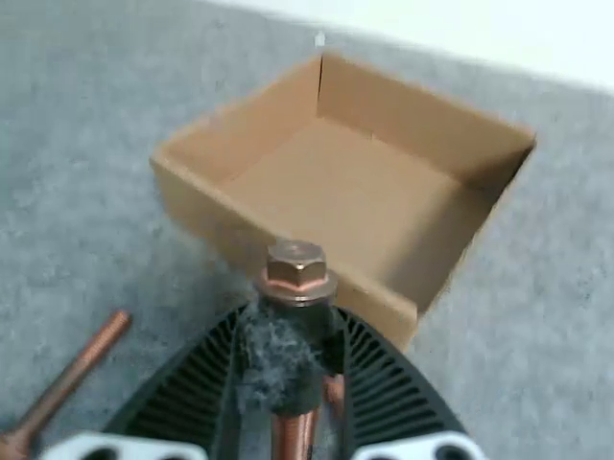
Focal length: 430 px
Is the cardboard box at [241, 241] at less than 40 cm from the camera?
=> Yes
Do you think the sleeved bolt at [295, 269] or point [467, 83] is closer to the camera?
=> The sleeved bolt at [295, 269]
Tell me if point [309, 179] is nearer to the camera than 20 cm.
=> No
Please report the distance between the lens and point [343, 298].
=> About 18.7 cm
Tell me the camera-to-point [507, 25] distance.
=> About 37.6 cm
